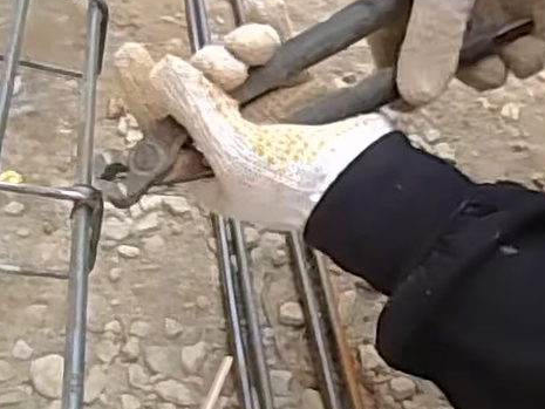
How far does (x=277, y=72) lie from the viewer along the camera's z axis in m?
0.388

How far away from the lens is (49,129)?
2.178 feet

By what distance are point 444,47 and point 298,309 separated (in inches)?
10.04

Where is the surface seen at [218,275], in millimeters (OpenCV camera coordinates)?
(-40, 52, 579)

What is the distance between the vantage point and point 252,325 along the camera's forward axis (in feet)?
1.803

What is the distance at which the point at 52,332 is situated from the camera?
20.34 inches

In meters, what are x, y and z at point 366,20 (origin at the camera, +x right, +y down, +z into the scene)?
(0.045, -0.089, 0.393)

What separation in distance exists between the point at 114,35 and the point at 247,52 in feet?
1.471

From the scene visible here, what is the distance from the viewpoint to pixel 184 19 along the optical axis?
0.827 m

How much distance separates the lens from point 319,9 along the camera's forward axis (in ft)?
2.973

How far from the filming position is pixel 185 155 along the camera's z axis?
38.7 centimetres

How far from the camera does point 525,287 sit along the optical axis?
310mm

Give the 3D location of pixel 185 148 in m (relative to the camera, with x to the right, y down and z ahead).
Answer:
(-0.043, -0.027, 0.387)

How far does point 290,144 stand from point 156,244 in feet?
0.844

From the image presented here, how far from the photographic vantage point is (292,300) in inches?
22.57
